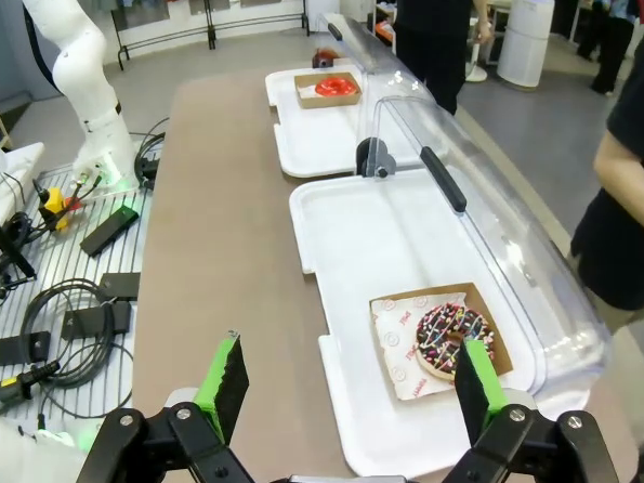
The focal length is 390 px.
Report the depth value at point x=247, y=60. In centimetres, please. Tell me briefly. Depth: 331 centimetres.
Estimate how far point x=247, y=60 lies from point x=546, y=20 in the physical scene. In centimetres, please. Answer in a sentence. The distance is about 260 centimetres.
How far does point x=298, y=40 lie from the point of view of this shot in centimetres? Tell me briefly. Around 364 centimetres.
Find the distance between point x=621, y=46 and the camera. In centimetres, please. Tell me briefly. Around 244 centimetres.
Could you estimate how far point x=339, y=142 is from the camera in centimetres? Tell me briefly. Approximately 75 centimetres.
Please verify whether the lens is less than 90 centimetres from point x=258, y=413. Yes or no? Yes.
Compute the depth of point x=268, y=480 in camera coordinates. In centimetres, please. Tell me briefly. 35 centimetres.
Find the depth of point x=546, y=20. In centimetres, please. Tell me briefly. Maybe 236 centimetres.
